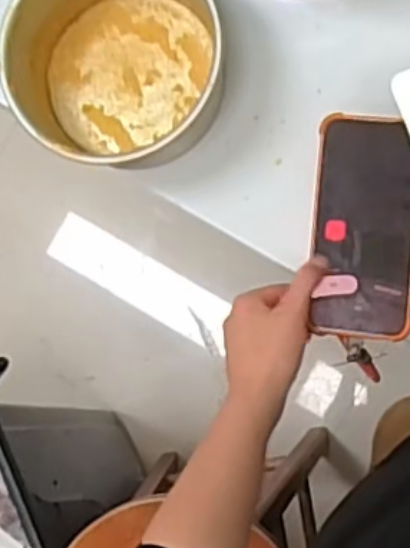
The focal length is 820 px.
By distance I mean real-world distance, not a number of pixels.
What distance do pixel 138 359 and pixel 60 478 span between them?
18.96 inches

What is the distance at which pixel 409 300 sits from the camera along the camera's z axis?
0.602m

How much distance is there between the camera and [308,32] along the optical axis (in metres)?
0.641

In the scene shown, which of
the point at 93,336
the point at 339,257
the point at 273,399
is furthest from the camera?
the point at 93,336

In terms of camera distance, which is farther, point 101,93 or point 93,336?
point 93,336

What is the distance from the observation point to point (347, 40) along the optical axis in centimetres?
63.5

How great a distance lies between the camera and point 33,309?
1498mm

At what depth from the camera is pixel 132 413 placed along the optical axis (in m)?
1.520

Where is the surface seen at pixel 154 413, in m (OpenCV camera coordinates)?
(-0.093, 0.260, 1.530)

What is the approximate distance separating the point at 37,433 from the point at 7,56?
1.972 feet

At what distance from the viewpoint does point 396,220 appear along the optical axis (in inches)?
23.80

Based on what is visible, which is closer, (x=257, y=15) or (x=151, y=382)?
(x=257, y=15)

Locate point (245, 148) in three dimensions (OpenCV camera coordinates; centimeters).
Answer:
(3.3, -9.8, 64.7)

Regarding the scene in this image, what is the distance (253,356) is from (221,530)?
13.3 cm

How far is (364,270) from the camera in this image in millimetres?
605

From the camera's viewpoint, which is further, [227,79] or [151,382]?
[151,382]

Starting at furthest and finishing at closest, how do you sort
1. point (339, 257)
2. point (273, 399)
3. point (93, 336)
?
point (93, 336)
point (339, 257)
point (273, 399)

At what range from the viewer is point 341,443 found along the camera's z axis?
141.4 centimetres

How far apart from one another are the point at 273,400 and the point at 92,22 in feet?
1.120

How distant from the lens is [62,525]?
39.30 inches

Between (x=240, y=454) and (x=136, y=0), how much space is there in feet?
1.225

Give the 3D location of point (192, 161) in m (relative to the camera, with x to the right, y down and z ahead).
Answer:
(-0.009, -0.088, 0.652)

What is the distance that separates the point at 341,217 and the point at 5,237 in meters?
1.102
